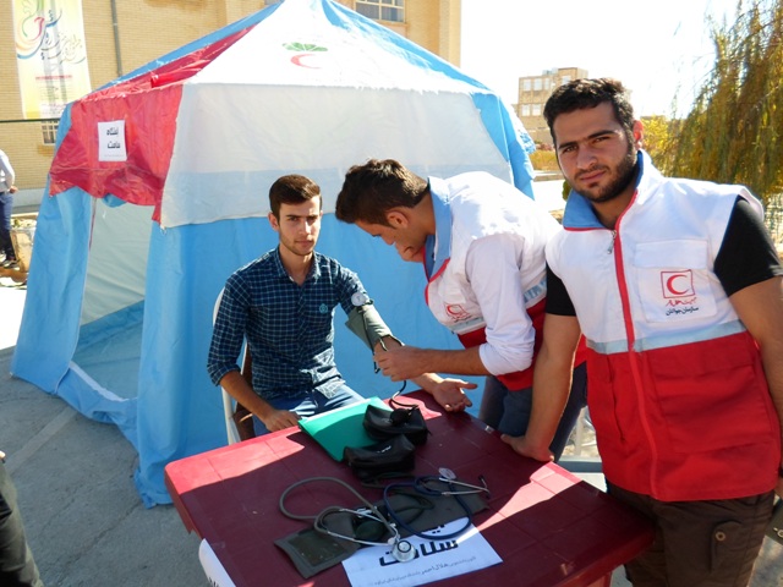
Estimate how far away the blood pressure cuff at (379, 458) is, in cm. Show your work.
Opposite edges: (346, 464), (416, 447)
Actual size ≈ 16.7 cm
Size in pixels = √((416 - 346)² + (464 - 447)²) = 72 px
Focal length ≈ 570 px
Depth = focal length × actual size / size in pixels = 570 × 16.7 / 72 = 132.2 cm
